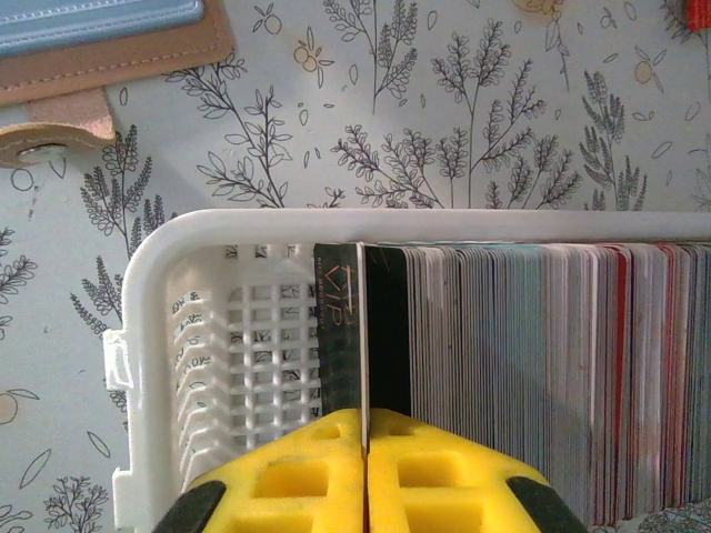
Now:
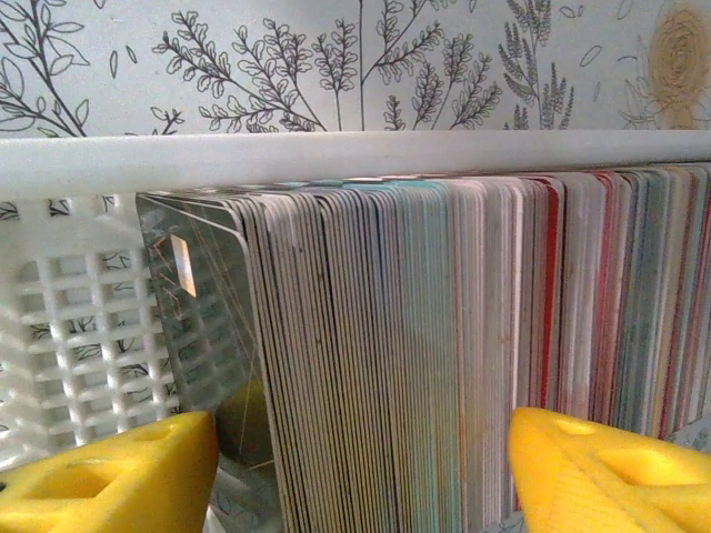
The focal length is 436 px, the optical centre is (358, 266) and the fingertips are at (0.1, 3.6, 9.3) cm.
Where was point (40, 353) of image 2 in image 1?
[234, 353]
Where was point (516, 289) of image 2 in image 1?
[592, 328]
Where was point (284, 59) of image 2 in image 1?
[416, 155]
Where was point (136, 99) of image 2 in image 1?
[316, 182]
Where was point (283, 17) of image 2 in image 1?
[417, 127]
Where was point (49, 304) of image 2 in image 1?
[246, 318]
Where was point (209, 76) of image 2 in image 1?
[364, 166]
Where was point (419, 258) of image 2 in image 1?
[520, 298]
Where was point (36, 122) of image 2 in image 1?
[256, 196]
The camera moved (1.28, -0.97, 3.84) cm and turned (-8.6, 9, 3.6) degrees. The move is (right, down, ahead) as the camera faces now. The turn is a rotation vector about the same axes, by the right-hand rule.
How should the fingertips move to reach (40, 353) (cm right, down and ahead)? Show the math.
In image 1: (234, 353)
Lens distortion: small
Corrected for the turn = (234, 353) rotated by (8.6, -9, -3.6) degrees = (163, 299)
Shift in x = 163 - 40 = 123 px
Pixels from centre = 163 - 358 = -195 px
Depth = (focal length * move right - pixels from centre * move ahead) / shift = (436 * 1.28 - (-195) * 3.84) / 123 = (558.08 - (-748.8)) / 123 = 1306.88 / 123 = 10.6 cm
Right of the camera = (x - centre x) * depth / focal length = (40 - 358) * 10.6 / 436 = -7.7 cm
Down from the camera = (y - centre y) * depth / focal length = (353 - 266) * 10.6 / 436 = 2.1 cm
From the fingertips = (right, down, depth) - fingertips = (-7.7, 2.1, 10.6) - (0.1, 3.6, 9.3) = (-7.8, -1.5, 1.3) cm
Between the fingers? no
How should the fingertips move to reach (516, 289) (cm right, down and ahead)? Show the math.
In image 1: (592, 328)
Lens distortion: small
Corrected for the turn = (592, 328) rotated by (8.6, -9, -3.6) degrees = (510, 249)
Shift in y = 249 - 289 = -40 px
Pixels from centre = 249 - 266 = -17 px
Depth = (focal length * move down - pixels from centre * move ahead) / shift = (436 * (-0.97) - (-17) * 3.84) / (-40) = (-422.92 - (-65.28)) / (-40) = -357.64 / (-40) = 8.9 cm
Right of the camera = (x - centre x) * depth / focal length = (516 - 358) * 8.9 / 436 = 3.2 cm
Down from the camera = (y - centre y) * depth / focal length = (289 - 266) * 8.9 / 436 = 0.5 cm
From the fingertips = (right, down, depth) - fingertips = (3.2, 0.5, 8.9) - (0.1, 3.6, 9.3) = (3.1, -3.1, -0.4) cm
Between the fingers? no
